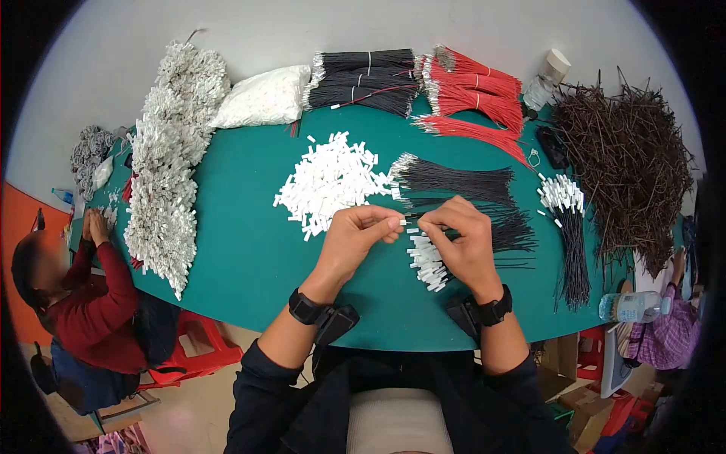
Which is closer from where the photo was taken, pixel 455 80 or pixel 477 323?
pixel 477 323

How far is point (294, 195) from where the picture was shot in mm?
394

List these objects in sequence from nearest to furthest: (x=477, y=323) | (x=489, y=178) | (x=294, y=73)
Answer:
1. (x=477, y=323)
2. (x=489, y=178)
3. (x=294, y=73)

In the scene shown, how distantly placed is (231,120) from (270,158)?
0.154 m

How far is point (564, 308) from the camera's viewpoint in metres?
0.309

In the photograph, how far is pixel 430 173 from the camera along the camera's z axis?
379mm

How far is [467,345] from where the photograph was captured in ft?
1.059

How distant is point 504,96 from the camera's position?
0.382 metres

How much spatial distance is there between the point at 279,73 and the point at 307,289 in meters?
0.469

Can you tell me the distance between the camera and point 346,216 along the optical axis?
0.982 feet

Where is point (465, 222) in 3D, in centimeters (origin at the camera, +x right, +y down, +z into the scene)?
(12.2, -1.0, 24.4)

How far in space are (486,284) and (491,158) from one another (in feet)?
0.881

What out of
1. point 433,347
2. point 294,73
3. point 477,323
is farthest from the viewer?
point 294,73

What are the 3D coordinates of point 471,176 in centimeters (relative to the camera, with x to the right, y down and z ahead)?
(20.5, -9.9, 37.7)

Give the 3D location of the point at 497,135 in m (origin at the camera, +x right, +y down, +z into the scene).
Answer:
(0.294, -0.202, 0.396)

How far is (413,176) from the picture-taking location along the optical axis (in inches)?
15.04

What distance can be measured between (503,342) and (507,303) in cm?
5.8

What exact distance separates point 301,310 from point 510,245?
36.2 centimetres

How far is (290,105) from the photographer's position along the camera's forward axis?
41.0cm

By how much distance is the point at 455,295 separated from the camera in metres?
0.323

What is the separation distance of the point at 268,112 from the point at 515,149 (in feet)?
1.723

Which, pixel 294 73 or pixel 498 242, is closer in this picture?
pixel 498 242
